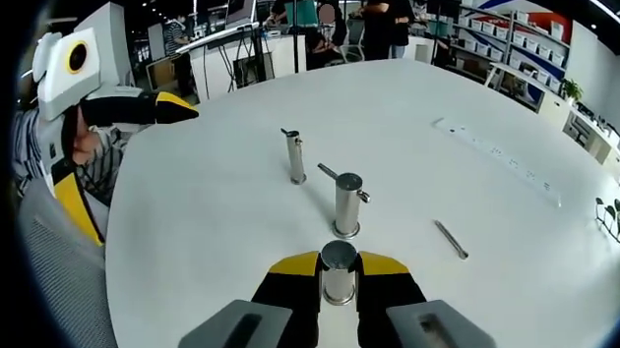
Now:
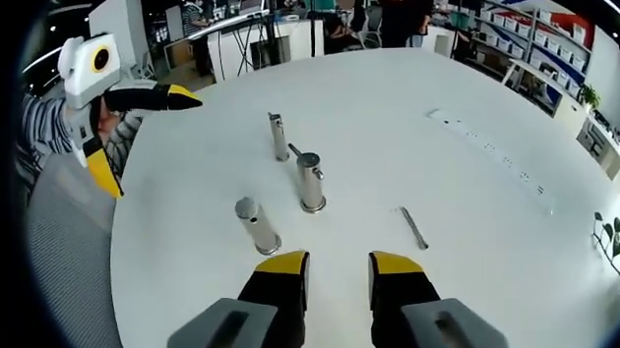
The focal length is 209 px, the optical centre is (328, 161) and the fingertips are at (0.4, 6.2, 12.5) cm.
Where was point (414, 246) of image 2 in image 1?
[453, 256]
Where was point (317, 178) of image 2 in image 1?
[362, 201]
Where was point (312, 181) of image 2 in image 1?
[351, 205]
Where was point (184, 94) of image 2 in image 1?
[176, 103]
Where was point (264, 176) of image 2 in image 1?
[281, 199]
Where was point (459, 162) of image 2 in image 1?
[474, 170]
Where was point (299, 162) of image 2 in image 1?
[338, 185]
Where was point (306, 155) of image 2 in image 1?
[346, 176]
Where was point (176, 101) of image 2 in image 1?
[166, 113]
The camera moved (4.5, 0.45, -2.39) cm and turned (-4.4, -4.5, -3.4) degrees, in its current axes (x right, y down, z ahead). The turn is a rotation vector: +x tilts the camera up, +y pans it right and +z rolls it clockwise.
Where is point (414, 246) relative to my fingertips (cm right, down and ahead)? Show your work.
In image 1: (453, 256)
Lens distortion: too large to triangulate
Depth by eye ≈ 17.7 cm
Right of the camera ≈ 8.3 cm
Down from the camera ≈ 8.2 cm
Offset = (right, down, depth) - fingertips = (8.3, 8.2, 17.7) - (0.4, 6.2, 12.5) = (7.9, 2.0, 5.2) cm
Is that point where the fingertips would close? no
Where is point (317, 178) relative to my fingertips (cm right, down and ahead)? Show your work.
In image 1: (362, 201)
Lens distortion: small
Without the rotation = (362, 201) rotated by (4.4, 4.5, 3.4) degrees = (377, 187)
Disparity in x = 377 - 317 = 60 px
Pixels from centre = 377 - 328 = 49 px
Depth = (focal length × move right - pixels from centre × move ahead) / disparity = (209 × 4.5 - 49 × (-2.39)) / 60 = (940.5 - (-117.11)) / 60 = 1057.61 / 60 = 17.6 cm
Right of the camera = (x - centre x) × depth / focal length = (317 - 328) × 17.6 / 209 = -0.9 cm
Down from the camera = (y - centre y) × depth / focal length = (178 - 161) × 17.6 / 209 = 1.4 cm
Offset = (right, down, depth) - fingertips = (-0.9, 1.4, 17.6) - (0.4, 6.2, 12.5) = (-1.3, -4.8, 5.1) cm
Is that point where the fingertips would close? no
